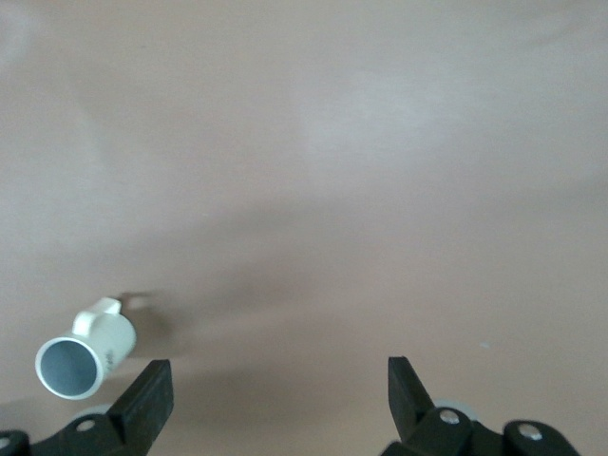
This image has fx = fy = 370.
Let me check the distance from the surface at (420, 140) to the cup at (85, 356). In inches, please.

approx. 20.5 in

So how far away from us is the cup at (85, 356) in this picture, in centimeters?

approx. 47.6 cm

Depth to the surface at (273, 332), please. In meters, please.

approx. 0.537 m

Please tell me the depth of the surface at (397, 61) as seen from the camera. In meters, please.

approx. 0.461 m

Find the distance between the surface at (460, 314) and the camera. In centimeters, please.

approx. 52.0 cm

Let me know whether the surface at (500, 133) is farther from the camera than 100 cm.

no

